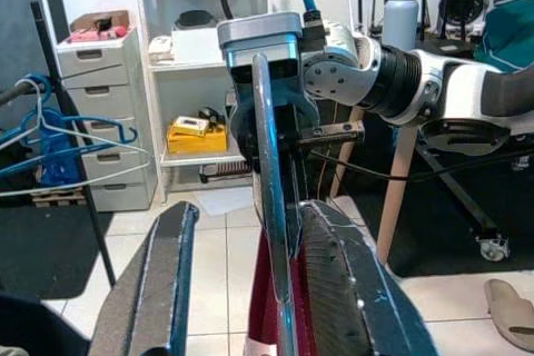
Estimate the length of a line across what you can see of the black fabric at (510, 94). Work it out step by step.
Physical span ≈ 3.4 cm
Opposite edges: (510, 73), (511, 115)
Span in pixels = sqrt((511 - 510)^2 + (115 - 73)^2) = 42 px
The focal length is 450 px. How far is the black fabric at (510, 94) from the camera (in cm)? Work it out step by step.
Depth = focal length * physical span / span in pixels = 450 * 3.4 / 42 = 36.4 cm
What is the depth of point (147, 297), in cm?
7.3
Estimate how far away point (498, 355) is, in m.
1.077
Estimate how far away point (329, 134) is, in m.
0.275
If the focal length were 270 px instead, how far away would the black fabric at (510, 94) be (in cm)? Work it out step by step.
Depth = focal length * physical span / span in pixels = 270 * 3.4 / 42 = 21.9 cm
